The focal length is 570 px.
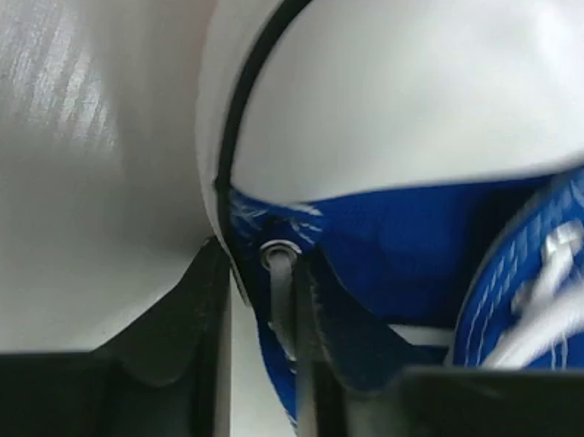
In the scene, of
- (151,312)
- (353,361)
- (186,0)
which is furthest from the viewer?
(186,0)

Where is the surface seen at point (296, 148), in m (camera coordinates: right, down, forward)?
(0.001, -0.013, 0.107)

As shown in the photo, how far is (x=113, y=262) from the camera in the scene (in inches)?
5.11

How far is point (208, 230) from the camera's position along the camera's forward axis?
146mm

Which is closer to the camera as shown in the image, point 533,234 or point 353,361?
point 353,361

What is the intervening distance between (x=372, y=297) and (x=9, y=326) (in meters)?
0.08

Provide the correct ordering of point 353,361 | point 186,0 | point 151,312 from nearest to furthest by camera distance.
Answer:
point 353,361 → point 151,312 → point 186,0

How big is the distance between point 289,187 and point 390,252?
0.03 m

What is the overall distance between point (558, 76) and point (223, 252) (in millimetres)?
76

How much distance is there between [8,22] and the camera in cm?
9.6

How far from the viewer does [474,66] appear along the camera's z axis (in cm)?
9.6

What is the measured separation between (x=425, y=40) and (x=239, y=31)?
0.03 meters

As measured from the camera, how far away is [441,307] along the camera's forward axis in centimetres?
12.4

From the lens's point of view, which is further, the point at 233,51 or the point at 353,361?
the point at 233,51

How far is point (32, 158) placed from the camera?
0.11 meters

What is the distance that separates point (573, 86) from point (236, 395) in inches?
5.06

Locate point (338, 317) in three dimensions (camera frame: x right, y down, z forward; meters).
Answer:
(0.007, 0.016, 0.094)

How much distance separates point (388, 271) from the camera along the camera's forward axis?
120mm

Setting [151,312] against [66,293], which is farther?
[66,293]

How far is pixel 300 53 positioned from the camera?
99 millimetres

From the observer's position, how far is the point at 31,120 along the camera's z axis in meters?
0.10

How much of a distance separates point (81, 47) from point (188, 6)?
25 mm

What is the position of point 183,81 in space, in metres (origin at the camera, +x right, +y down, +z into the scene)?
(-0.024, -0.031, 0.125)
